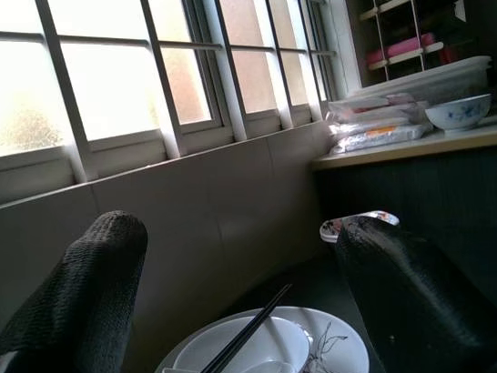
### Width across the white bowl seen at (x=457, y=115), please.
6 centimetres, roughly.

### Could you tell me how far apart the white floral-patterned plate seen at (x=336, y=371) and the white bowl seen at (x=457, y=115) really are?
The distance is about 59 centimetres.

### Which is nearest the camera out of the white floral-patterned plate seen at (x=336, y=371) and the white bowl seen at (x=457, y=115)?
The white floral-patterned plate is closer.

